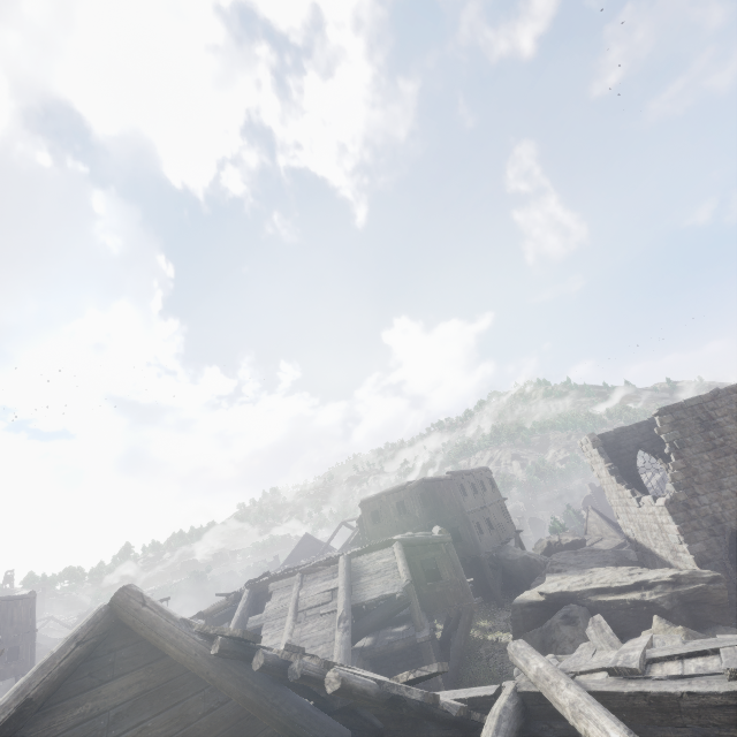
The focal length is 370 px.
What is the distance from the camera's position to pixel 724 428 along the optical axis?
1739 cm

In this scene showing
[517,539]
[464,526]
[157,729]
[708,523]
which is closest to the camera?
[157,729]

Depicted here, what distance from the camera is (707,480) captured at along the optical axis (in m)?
16.8

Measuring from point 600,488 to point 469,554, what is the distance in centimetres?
6054

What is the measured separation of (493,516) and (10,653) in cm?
4577

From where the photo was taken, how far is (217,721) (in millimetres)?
6367

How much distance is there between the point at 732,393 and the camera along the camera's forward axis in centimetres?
1784

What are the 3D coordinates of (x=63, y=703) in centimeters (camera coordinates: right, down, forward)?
(-423, 465, 512)

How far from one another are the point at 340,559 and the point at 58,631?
219 feet

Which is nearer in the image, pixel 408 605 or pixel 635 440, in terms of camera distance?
pixel 408 605

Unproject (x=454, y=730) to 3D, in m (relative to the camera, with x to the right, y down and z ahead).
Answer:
(1.50, 6.31, 6.42)

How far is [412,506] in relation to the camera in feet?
84.4

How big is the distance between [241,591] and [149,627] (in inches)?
515

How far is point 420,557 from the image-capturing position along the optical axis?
53.7 ft

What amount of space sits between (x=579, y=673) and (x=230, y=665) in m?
5.60

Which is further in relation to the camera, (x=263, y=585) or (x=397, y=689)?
(x=263, y=585)

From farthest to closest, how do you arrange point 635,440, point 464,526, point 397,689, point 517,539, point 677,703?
point 517,539, point 464,526, point 635,440, point 677,703, point 397,689

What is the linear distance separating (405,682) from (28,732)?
493 cm

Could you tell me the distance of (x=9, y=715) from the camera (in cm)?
456

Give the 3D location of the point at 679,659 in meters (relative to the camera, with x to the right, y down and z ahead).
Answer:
(4.99, 4.66, 5.90)

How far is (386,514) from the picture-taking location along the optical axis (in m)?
26.8

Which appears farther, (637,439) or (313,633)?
(637,439)

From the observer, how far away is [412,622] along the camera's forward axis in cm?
1374
